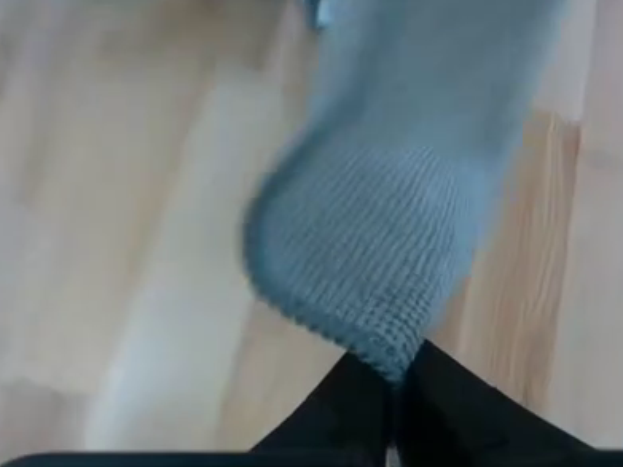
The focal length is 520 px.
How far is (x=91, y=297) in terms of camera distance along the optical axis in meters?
0.196

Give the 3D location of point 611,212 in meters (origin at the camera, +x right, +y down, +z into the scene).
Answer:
(0.143, -0.010, 0.239)

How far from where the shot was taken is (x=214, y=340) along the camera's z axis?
0.647 feet

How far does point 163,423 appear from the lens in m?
0.186

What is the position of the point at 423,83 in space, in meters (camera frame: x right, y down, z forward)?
(0.028, -0.037, 0.128)

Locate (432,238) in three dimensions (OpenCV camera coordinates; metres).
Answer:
(0.027, 0.001, 0.115)

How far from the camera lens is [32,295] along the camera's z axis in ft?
0.633

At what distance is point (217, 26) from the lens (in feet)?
0.776

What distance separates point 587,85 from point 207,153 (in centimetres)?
19.2

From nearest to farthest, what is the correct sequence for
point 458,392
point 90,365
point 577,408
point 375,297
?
point 458,392, point 375,297, point 90,365, point 577,408

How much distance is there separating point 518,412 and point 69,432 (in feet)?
0.552

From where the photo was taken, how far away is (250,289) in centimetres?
20.5

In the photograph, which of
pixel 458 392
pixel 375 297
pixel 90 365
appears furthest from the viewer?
pixel 90 365

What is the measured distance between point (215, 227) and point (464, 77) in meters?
0.117

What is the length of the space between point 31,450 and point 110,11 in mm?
179

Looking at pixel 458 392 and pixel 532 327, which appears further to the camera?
pixel 532 327

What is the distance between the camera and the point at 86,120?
21.5 cm

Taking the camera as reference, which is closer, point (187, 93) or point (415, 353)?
point (415, 353)

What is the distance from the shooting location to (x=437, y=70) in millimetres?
129

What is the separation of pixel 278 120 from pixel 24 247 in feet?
0.366

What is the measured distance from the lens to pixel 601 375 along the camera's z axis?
0.707 feet

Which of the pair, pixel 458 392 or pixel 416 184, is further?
pixel 416 184

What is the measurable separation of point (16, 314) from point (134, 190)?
6.2cm
